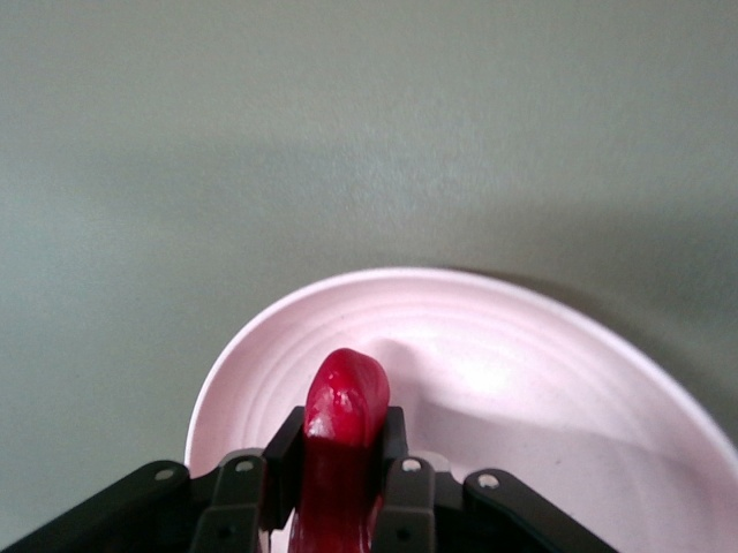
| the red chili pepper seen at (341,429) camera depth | 125 mm. |
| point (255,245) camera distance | 185 mm. |
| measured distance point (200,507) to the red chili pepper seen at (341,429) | 40 mm. |
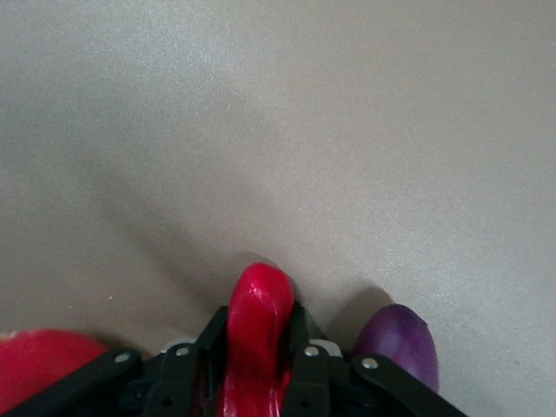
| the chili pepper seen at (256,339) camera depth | 129 mm. |
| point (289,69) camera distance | 146 mm. |
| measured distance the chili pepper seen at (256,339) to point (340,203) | 67 mm. |
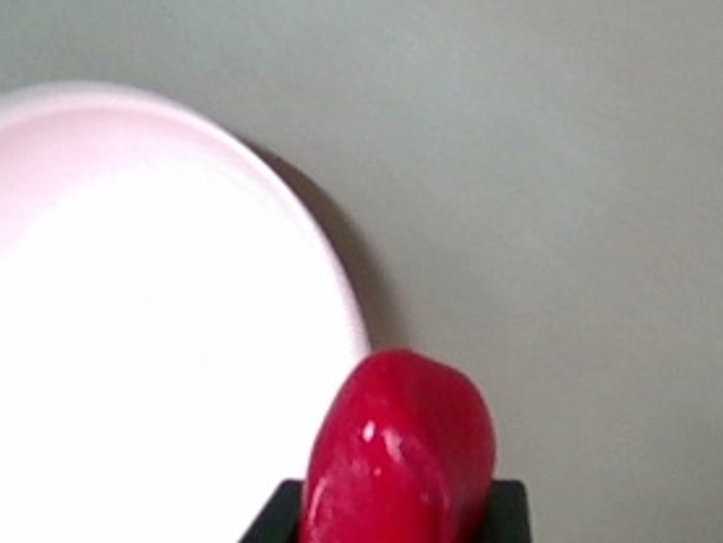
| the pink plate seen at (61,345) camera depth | 359 mm. |
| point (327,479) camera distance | 136 mm. |
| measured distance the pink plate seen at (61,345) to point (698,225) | 216 mm. |
